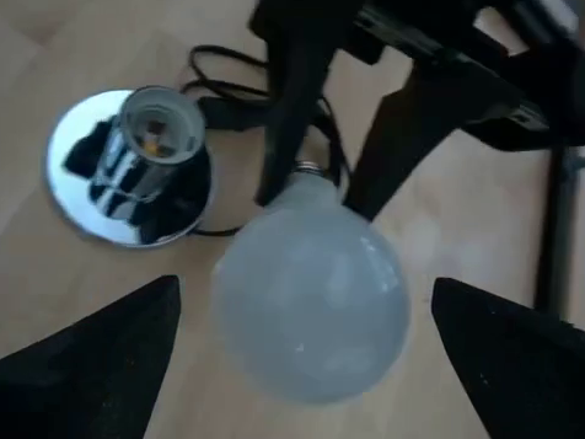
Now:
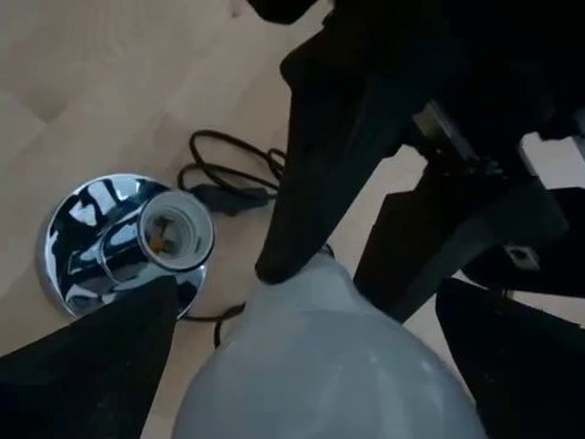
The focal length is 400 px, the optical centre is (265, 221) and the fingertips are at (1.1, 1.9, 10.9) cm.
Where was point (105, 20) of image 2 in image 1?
out of view
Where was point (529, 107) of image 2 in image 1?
out of view
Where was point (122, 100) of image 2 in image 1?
[116, 18]
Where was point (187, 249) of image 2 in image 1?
[181, 147]
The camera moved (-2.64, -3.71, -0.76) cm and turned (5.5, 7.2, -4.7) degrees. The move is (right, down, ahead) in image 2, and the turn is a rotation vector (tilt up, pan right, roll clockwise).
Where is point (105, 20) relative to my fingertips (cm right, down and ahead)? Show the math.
In image 1: out of view, so can't triangulate
Depth by eye ~ 28.2 cm
Right of the camera ~ -11.4 cm
Down from the camera ~ -14.4 cm
Offset = (right, down, depth) - fingertips = (-11.4, -14.4, 28.2) - (1.1, 1.9, 10.9) = (-12.5, -16.3, 17.3) cm
Between the fingers? no
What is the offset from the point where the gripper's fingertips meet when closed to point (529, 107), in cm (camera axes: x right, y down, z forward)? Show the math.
In image 1: out of view, so can't triangulate
Depth by eye ~ 12.2 cm
Right of the camera = (x - centre x) * depth / focal length = (529 - 265) * 12.2 / 400 = 8.1 cm
Down from the camera = (y - centre y) * depth / focal length = (107 - 221) * 12.2 / 400 = -3.5 cm
Offset = (right, down, depth) - fingertips = (8.1, -3.5, 12.2) - (1.1, 1.9, 10.9) = (7.0, -5.4, 1.3) cm
Between the fingers? no
